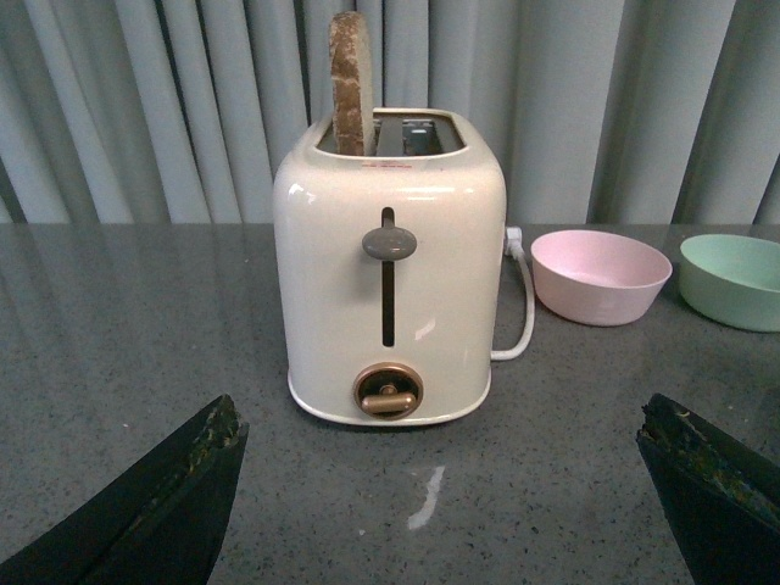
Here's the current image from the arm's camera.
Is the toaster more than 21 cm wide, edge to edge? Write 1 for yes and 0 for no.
0

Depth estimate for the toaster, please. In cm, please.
21.0 cm

